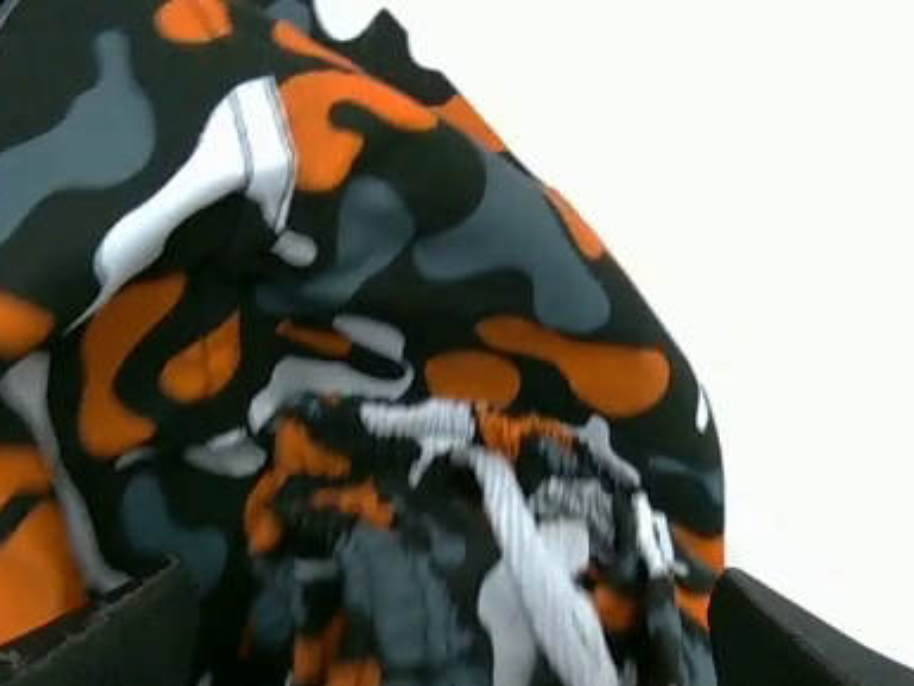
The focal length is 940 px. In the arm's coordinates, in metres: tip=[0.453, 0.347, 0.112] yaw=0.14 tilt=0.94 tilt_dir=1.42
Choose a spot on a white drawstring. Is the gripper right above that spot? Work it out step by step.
White drawstring: at (542, 620)
Going straight down, the gripper lands at: (328, 545)
Gap right in the image ≈ 0.021 m
Gap up in the image ≈ -0.007 m
Image right, in the arm's axes = (cos(yaw), sin(yaw)) = (cos(0.14), sin(0.14)) = (0.990, 0.140)
Image up, in the arm's axes = (-sin(yaw), cos(yaw)) = (-0.140, 0.990)
Move = gap right × image right + gap up × image up = 0.021 × (0.990, 0.140) + (-0.007) × (-0.140, 0.990) = (0.022, -0.004) m
Goal = tip + move = (0.453, 0.347) + (0.022, -0.004) = (0.475, 0.343) m
Distance to move = √(0.022² + (-0.004)²) = 0.022 m
Lined up (within 0.02 m)? 0.022 ≥ 0.02, so no
